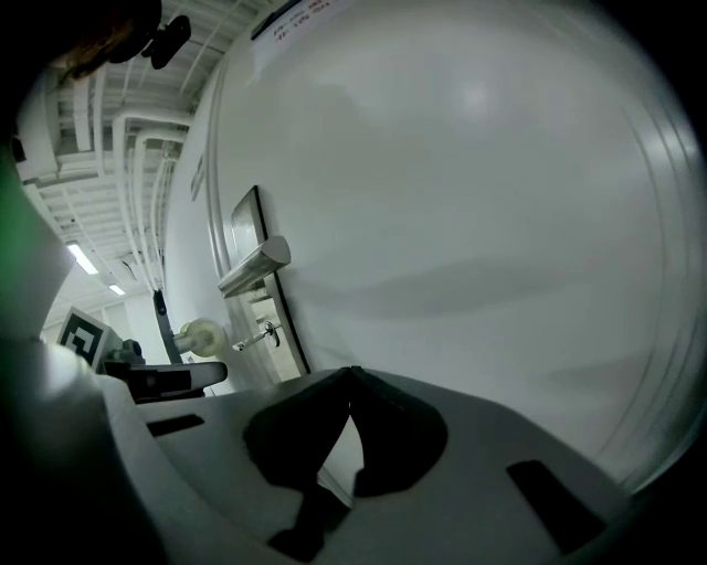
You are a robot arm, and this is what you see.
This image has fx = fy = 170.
**Question:** Find the distance between the spot at pixel (284, 164) and the camera. Give it in inches.
**Answer:** ~6.4 inches

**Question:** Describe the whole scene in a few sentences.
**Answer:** A wide fisheye view shows dark gripper fingers at the bottom, facing a large, glossy white surface that looks like a whiteboard or wall panel. On the left are a dark-edged frame with a pale, rounded bar in front of it, a round, pale yellowish object, and a black-and-white square marker. Further back at the upper left, white pipes run along a ceiling with bright lights.

**Question:** I'd like to know the distance between the spot at pixel (360, 215) and the point at (202, 336). Give it in inches.
**Answer:** ~22.2 inches

**Question:** Report the depth value at the spot at pixel (463, 217). Give it in inches.
**Answer:** ~3.9 inches

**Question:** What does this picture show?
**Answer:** It shows a fisheye view from a gripper with dark fingers in front of a big, shiny white surface, in an indoor room with exposed white ceiling pipes.

**Question:** State how much farther from the camera the point at (202, 336) is than the spot at pixel (360, 215). Give it in inches.
**Answer:** ~10.0 inches

